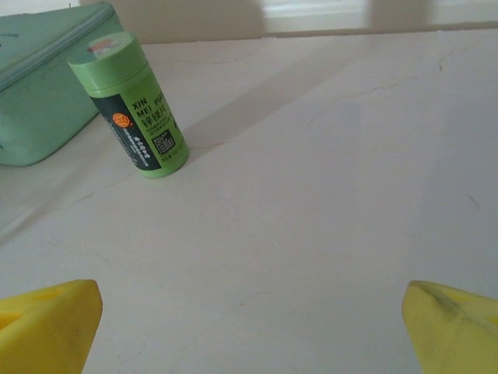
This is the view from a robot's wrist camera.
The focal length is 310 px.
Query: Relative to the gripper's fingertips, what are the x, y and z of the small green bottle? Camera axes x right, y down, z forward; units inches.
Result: (-3.6, -4.4, 4.2)
